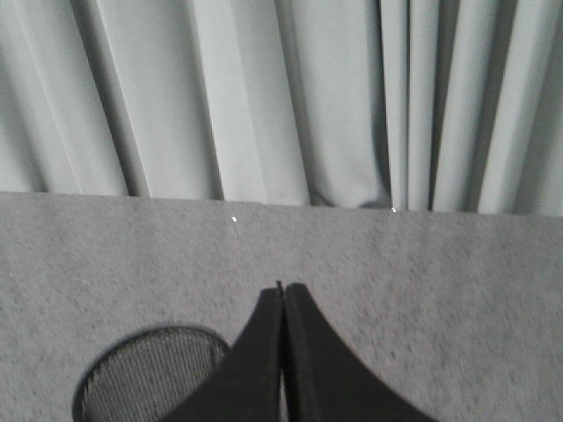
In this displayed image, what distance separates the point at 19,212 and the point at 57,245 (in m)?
0.133

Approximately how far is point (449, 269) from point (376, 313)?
0.355ft

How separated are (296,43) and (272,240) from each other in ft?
0.811

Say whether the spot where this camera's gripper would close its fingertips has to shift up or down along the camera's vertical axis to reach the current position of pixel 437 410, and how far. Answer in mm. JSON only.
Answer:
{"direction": "down", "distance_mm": 122}

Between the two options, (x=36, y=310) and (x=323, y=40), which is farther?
(x=323, y=40)

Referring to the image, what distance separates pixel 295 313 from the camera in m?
0.095

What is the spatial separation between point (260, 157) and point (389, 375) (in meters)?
0.333

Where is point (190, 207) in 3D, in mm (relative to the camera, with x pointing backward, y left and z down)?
(-610, 134, 7)

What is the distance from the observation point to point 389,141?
562mm

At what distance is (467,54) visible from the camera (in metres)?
0.502

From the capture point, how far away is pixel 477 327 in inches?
15.32

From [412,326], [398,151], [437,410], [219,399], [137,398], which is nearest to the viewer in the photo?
[219,399]

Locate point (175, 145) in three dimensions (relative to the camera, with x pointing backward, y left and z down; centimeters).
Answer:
(-61.2, 15.5, -8.0)

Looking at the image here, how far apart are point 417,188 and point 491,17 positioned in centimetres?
21.7

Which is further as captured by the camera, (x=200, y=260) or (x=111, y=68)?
(x=111, y=68)

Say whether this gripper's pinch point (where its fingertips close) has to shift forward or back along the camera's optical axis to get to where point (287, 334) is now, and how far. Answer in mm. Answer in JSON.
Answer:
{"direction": "back", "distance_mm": 29}

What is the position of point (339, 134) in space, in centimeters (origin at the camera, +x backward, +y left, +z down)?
(-58.3, -7.5, -9.2)

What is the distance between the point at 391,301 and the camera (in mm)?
423

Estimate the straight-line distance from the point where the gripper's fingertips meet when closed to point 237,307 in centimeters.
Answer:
32.2

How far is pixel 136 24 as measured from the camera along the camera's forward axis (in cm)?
53.2

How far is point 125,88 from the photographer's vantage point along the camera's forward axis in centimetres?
57.0

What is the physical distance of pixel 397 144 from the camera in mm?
556

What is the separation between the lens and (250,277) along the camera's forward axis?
1.537ft

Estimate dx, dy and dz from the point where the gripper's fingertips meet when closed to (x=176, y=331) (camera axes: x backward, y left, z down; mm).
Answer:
(-158, 70, 50)

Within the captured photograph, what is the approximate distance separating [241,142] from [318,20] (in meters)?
0.182

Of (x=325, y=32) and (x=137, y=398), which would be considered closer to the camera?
(x=137, y=398)

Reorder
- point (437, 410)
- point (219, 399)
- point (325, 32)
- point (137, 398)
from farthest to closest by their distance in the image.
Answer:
1. point (325, 32)
2. point (437, 410)
3. point (137, 398)
4. point (219, 399)
